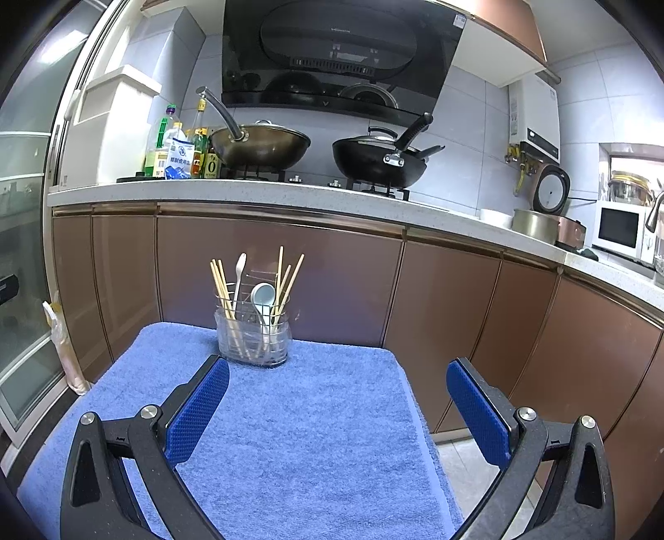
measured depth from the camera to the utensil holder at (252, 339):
44 cm
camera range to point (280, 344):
46 cm
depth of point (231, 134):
54 cm
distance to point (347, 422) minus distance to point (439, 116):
-57 cm
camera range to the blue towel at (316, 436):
32 cm
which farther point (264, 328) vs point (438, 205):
point (438, 205)
